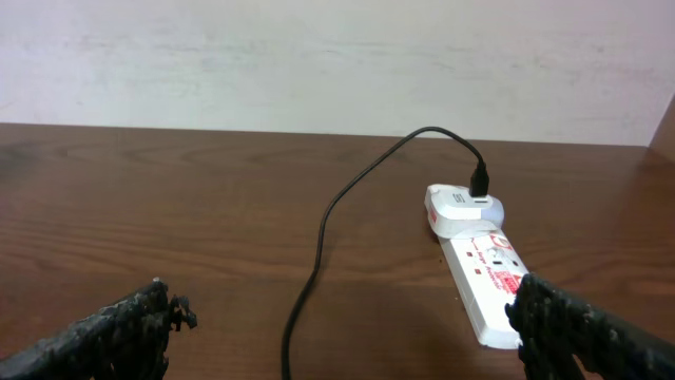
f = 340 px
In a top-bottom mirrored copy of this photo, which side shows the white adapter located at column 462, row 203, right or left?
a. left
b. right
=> b.
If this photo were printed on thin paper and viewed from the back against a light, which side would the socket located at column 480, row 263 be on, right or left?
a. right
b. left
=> b.
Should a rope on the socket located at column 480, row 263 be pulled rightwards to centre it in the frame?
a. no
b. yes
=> a.
